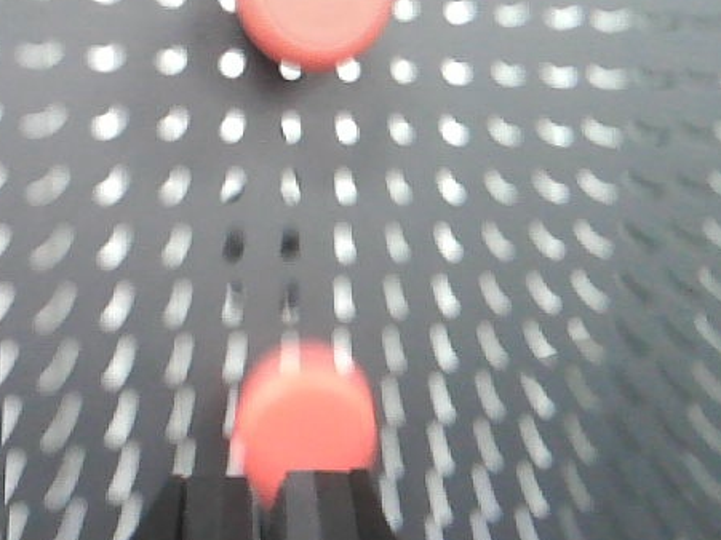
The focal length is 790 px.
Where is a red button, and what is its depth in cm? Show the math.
Location: (317, 23)
Edges: (242, 23), (386, 23)
Apparent size = 386 − 242 = 144 px
True size ≈ 3.3 cm
Distance from the camera = focal length × true size ÷ apparent size = 790 × 3.3 ÷ 144 = 18.1 cm
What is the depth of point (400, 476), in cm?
24.5
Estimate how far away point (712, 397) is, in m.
0.251
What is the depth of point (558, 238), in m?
0.232
